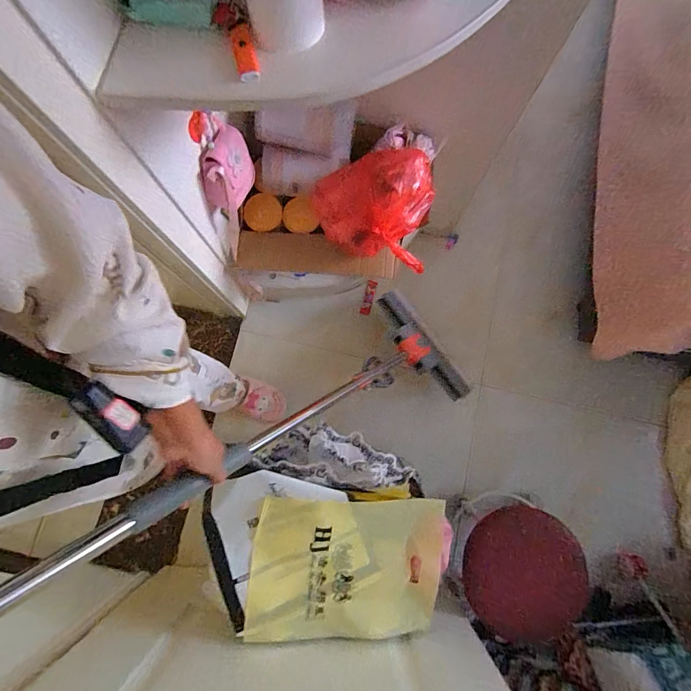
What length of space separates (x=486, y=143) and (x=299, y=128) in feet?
1.68

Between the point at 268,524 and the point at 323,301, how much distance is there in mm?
732

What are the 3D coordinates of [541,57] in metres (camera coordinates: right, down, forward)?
(0.375, -0.551, 0.712)

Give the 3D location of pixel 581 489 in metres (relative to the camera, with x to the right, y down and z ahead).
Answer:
(0.725, 0.444, 1.143)

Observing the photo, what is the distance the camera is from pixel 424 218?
0.91 metres

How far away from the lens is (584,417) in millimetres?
1168

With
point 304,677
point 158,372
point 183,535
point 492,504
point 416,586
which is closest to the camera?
point 158,372

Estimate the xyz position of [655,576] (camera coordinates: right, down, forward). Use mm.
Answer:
(842, 627, 1008)

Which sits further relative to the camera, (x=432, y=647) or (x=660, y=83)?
(x=660, y=83)

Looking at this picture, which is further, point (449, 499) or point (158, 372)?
point (449, 499)

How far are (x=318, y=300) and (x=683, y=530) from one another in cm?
133.2

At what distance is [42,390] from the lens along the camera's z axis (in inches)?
14.57

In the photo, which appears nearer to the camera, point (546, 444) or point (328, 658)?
point (328, 658)

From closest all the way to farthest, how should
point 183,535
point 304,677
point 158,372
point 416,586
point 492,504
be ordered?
1. point 158,372
2. point 304,677
3. point 416,586
4. point 492,504
5. point 183,535

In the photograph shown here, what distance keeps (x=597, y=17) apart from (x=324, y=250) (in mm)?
1025

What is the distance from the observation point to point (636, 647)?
0.87 meters

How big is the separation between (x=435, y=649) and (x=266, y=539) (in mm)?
416

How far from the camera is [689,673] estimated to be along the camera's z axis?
0.80m

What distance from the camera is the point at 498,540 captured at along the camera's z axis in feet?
3.24

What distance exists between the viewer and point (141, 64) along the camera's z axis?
44.8 cm

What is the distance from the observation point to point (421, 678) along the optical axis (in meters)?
0.69

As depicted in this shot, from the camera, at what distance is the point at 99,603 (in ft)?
2.88

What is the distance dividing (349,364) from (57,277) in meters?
1.00
